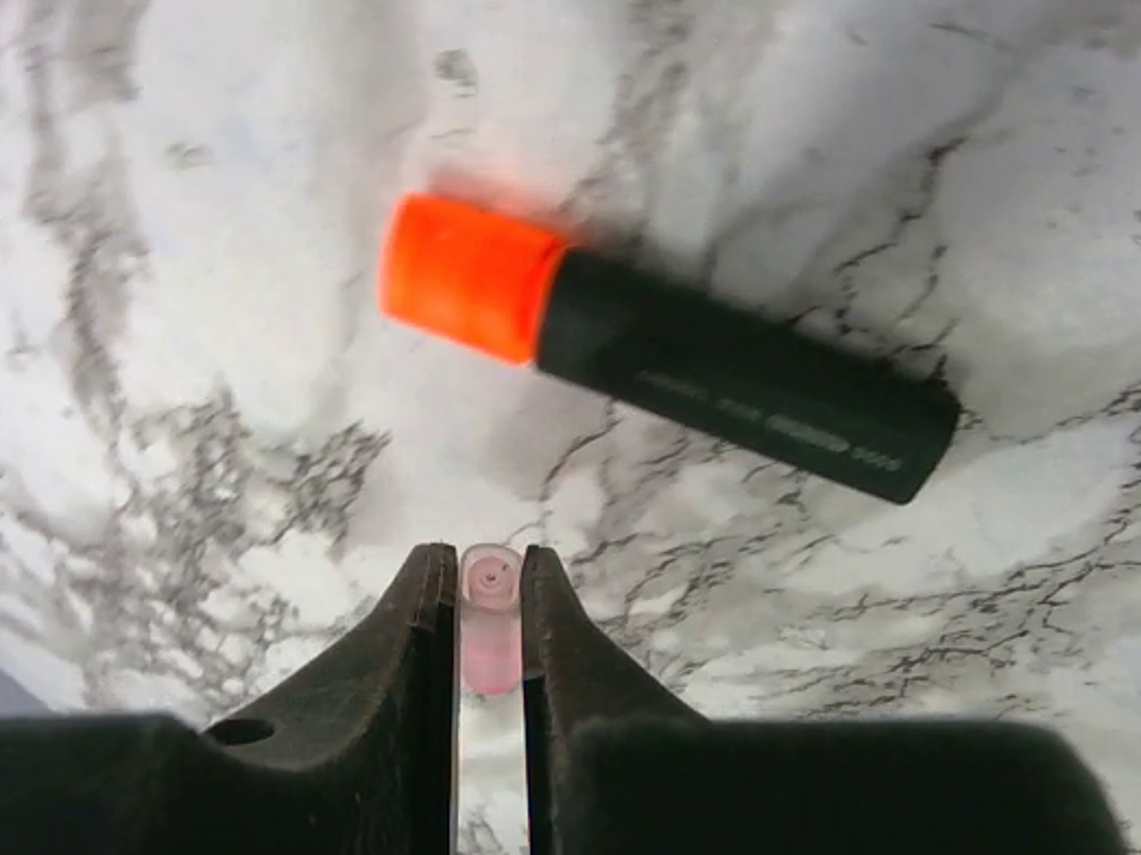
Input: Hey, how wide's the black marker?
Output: approximately 2.4cm
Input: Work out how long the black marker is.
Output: approximately 10.6cm
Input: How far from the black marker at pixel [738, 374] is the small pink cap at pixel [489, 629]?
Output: approximately 6.1cm
